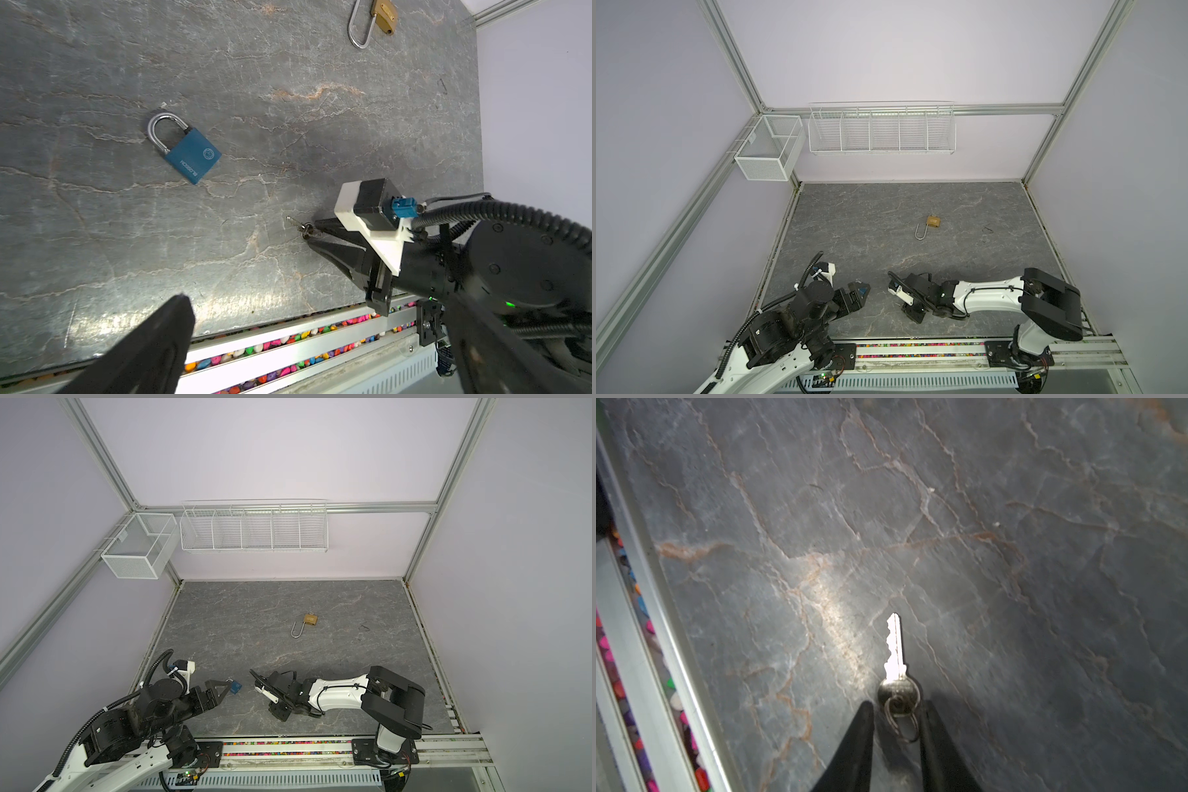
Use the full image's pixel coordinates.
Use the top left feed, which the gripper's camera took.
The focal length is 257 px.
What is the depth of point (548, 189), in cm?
65.0
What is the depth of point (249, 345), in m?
0.268
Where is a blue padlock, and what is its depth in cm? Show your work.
Location: (190, 155)
Endpoints: (165, 159), (194, 128)
Span in the image = √((194 − 165)² + (159 − 128)²) = 42 px
True span ≈ 3.6 cm
Distance from the camera = focal length × true span ÷ span in the image = 257 × 3.6 ÷ 42 = 22.0 cm
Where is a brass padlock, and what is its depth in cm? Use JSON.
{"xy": [379, 15], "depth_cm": 44.7}
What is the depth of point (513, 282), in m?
0.163
